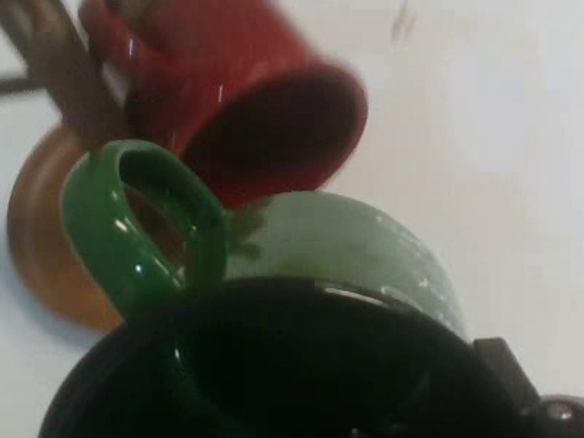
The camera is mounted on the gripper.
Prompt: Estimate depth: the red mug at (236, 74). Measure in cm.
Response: 34.5 centimetres or so.

